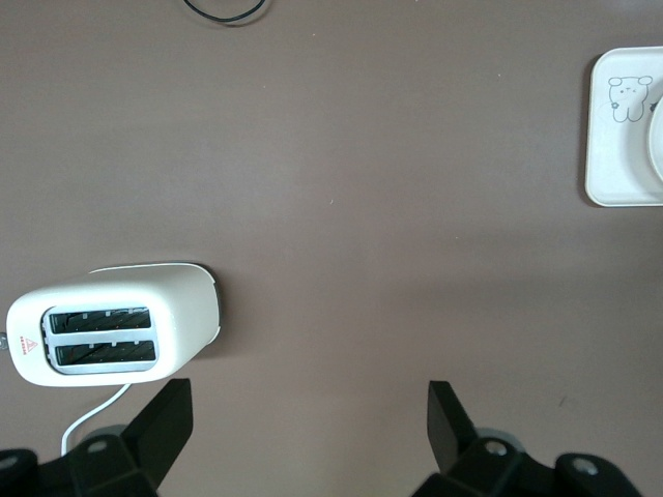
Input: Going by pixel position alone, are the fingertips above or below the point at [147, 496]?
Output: above
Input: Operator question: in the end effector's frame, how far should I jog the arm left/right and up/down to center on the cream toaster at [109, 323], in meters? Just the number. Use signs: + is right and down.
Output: [-0.278, 0.058]
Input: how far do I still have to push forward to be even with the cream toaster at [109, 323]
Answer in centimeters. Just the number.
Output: 34.0
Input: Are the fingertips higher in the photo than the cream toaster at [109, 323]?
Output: no
